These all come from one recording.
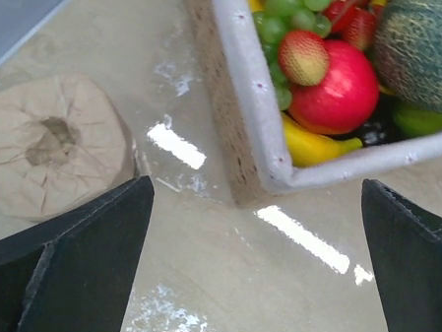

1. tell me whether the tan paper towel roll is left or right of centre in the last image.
left
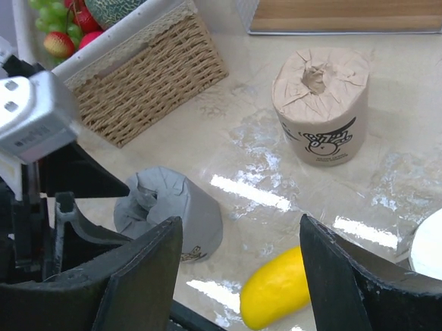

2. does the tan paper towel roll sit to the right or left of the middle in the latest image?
right
